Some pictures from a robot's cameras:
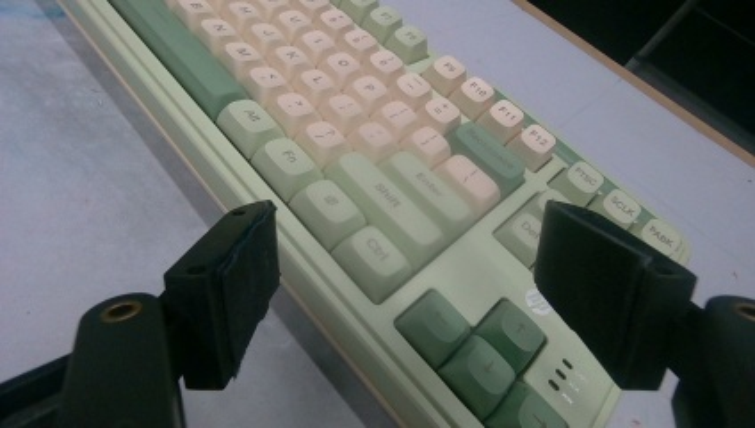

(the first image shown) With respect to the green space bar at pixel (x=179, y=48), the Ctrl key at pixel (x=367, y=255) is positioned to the right in the frame.
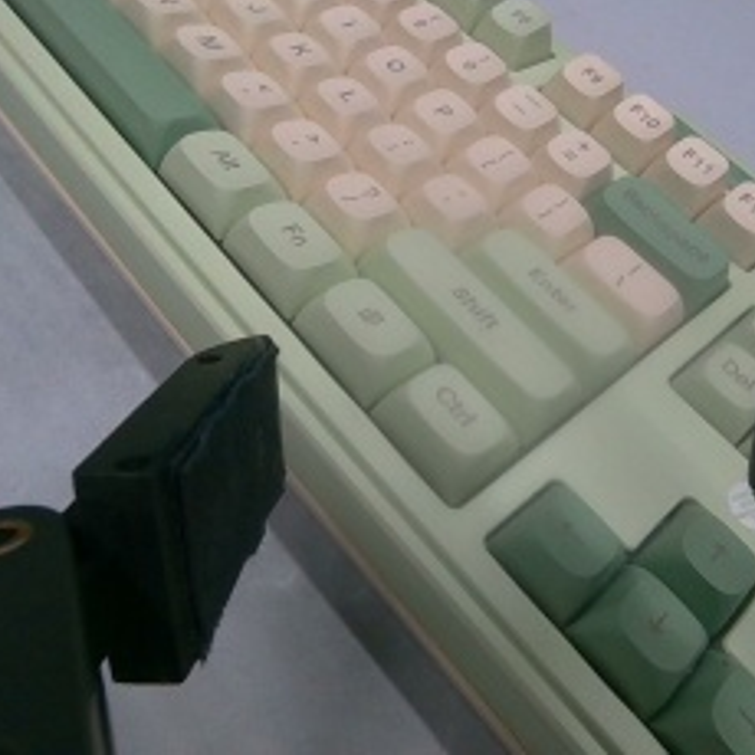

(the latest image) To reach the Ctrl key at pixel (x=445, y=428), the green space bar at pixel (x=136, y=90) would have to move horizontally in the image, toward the right.
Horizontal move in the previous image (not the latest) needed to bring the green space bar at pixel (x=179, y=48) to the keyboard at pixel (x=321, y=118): right.
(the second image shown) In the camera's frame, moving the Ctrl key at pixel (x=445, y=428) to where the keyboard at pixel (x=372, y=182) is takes 1 in to the left, 2 in up and 1 in forward.
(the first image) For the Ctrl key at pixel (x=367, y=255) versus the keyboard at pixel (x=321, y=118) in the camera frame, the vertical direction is down.
